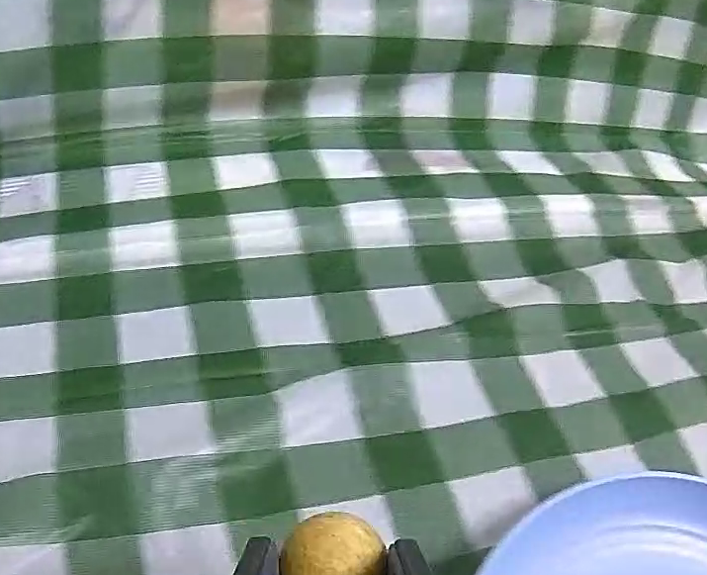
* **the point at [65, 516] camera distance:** 27.2 centimetres
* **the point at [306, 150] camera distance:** 45.9 centimetres
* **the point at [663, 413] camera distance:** 36.8 centimetres
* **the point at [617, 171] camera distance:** 53.6 centimetres
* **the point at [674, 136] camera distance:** 53.4 centimetres
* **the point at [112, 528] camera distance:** 27.3 centimetres
